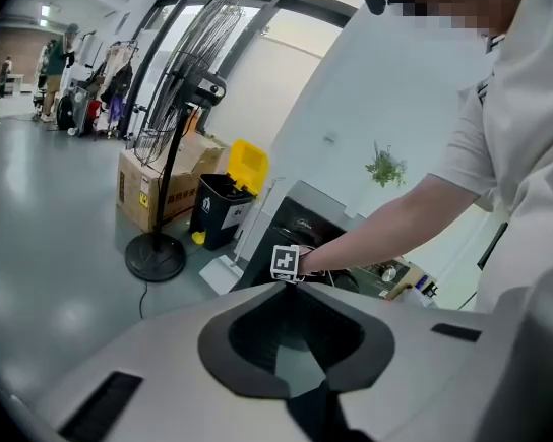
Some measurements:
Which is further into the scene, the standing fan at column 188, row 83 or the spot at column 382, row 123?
the spot at column 382, row 123
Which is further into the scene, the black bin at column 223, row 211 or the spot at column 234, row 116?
the spot at column 234, row 116
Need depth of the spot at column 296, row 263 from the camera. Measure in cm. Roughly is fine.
36 cm
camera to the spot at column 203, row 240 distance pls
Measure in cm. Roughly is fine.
123 cm
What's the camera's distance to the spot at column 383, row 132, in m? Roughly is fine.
0.88 m
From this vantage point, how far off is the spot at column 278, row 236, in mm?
541 mm
